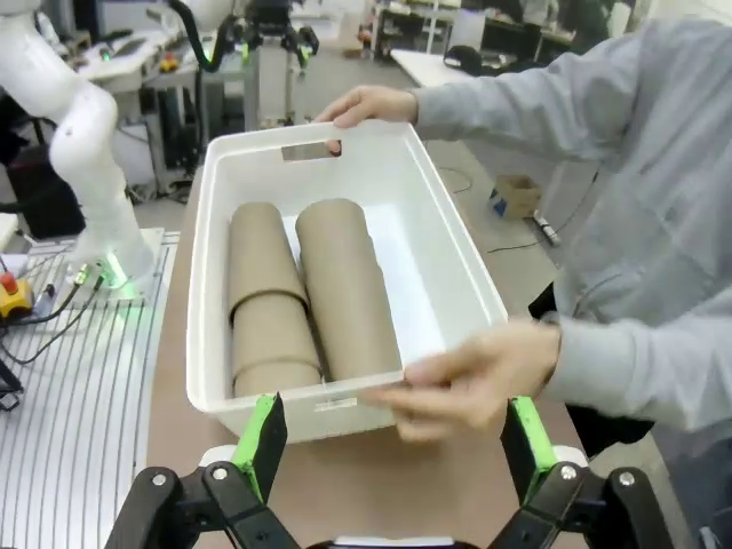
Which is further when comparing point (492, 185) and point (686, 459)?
point (492, 185)

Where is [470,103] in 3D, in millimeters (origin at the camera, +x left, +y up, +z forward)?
(-148, 265, 524)

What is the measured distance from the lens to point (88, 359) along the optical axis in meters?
0.687

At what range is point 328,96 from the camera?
3679 millimetres

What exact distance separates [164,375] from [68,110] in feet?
1.615

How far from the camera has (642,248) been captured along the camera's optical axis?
1.705ft

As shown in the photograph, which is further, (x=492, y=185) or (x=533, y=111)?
(x=492, y=185)

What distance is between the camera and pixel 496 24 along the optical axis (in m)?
4.176

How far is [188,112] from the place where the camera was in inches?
91.32

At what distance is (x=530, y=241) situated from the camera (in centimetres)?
237.2

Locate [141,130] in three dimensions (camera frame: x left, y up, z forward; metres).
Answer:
(1.330, 0.959, 2.068)

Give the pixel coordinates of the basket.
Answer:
[200, 263]

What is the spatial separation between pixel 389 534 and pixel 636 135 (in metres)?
0.644

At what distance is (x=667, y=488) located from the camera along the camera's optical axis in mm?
1288

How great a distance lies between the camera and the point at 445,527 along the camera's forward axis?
1.427 feet

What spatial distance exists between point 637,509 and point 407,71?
1933 mm

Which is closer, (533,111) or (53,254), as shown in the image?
(533,111)

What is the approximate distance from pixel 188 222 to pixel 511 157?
9.942 ft
